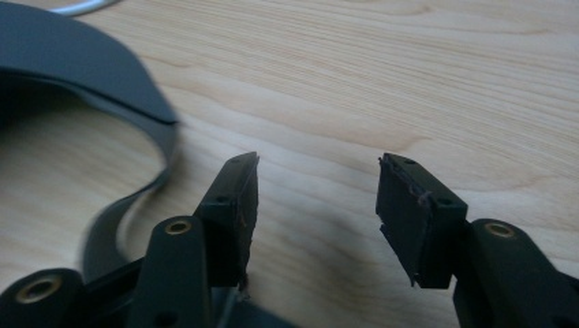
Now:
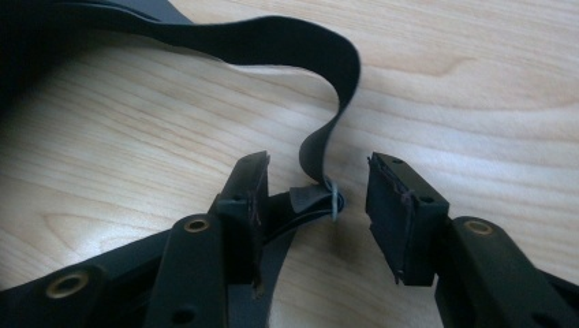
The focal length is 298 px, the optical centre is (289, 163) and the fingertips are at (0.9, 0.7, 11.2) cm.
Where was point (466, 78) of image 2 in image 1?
[422, 156]
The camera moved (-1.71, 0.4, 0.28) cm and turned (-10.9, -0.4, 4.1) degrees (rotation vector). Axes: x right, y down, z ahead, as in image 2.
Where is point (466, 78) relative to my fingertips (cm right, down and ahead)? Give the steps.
Match in image 1: (422, 156)
Lens distortion: small
Without the rotation = (422, 156) rotated by (10.9, 0.4, -4.1) degrees = (425, 88)
Parallax in x = 425 - 466 = -41 px
Pixels from centre = 425 - 289 = 136 px
Depth = (focal length * move right - pixels from centre * move ahead) / parallax = (298 * (-1.71) - 136 * 0.28) / (-41) = (-509.58 - 38.08) / (-41) = -547.66 / (-41) = 13.4 cm
Right of the camera: about 8.1 cm
Down from the camera: about -3.9 cm
From the fingertips = (right, down, depth) - fingertips = (8.1, -3.9, 13.4) - (0.9, 0.7, 11.2) = (7.2, -4.6, 2.2) cm
Between the fingers? no
